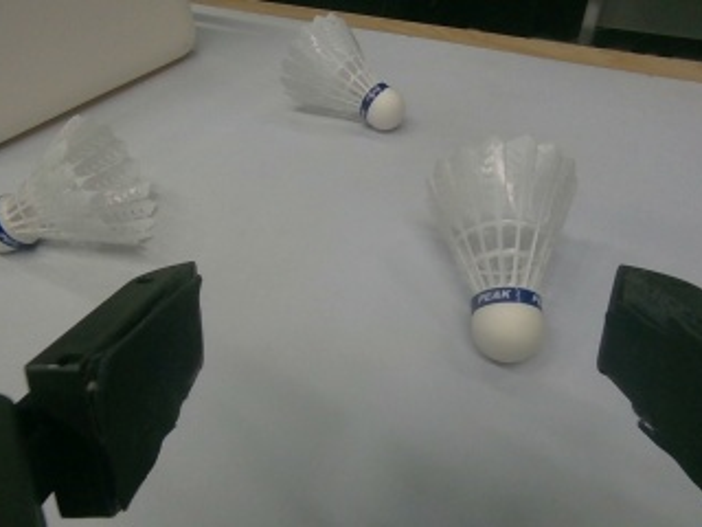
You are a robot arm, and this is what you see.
Which object has the greater depth, pixel (240, 464) or pixel (472, 34)?

Pixel (472, 34)

Estimate the distance between the camera and pixel (575, 464).

15.5 cm

I want to know how far pixel (472, 34) is from pixel (402, 455).

46.4 cm

Could you estimate how far pixel (510, 457) is from the camera?

15.8 cm

